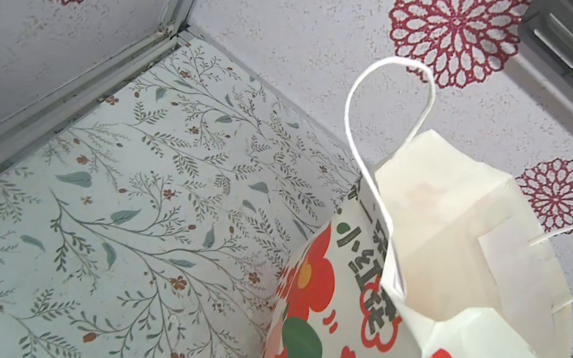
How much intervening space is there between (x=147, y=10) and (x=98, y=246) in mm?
398

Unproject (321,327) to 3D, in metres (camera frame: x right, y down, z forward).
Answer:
(0.028, 0.110, 0.323)

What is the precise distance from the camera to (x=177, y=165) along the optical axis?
0.534m

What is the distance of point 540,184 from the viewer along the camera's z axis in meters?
0.717

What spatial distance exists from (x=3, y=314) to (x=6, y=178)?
0.128 metres

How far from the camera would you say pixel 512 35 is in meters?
0.599

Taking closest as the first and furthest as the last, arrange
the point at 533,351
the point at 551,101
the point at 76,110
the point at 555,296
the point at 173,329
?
the point at 533,351, the point at 555,296, the point at 173,329, the point at 76,110, the point at 551,101

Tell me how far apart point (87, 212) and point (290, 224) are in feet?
0.814

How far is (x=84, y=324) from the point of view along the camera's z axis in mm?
382

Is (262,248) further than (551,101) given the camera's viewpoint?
No

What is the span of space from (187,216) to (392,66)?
16.39 inches

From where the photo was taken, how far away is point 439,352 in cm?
27.3

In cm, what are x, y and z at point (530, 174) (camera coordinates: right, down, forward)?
(45.4, -0.7, 71.4)

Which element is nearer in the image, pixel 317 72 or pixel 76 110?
pixel 76 110

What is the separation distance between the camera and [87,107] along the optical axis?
1.718ft

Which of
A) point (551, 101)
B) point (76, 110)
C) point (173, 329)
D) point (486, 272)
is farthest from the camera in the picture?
point (551, 101)

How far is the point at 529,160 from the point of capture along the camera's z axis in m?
0.699

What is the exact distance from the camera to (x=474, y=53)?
2.068 ft

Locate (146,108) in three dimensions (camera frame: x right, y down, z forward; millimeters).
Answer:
(-184, -88, 562)

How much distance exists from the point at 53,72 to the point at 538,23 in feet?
2.017

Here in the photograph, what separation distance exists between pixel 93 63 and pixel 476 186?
0.546 metres

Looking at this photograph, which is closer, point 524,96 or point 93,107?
point 93,107

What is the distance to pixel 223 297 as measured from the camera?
46.1 cm
